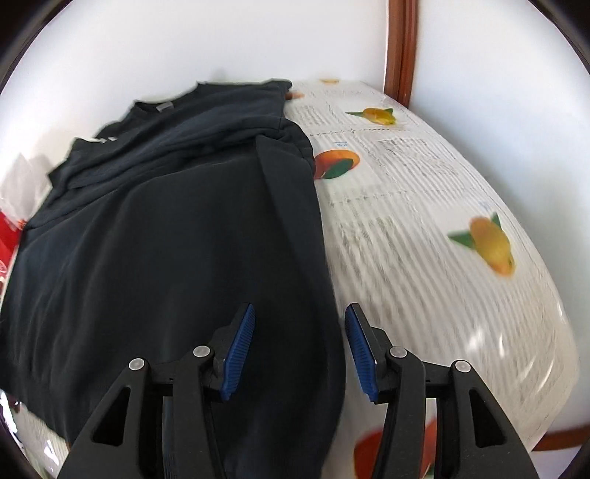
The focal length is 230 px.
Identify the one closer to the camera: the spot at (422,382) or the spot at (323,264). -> the spot at (422,382)
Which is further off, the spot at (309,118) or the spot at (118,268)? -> the spot at (309,118)
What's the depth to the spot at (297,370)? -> approx. 10.6 cm
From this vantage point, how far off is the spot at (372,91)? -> approx. 38.3 cm
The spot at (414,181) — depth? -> approx. 20.0 cm
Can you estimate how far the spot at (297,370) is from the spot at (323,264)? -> approx. 6.4 cm
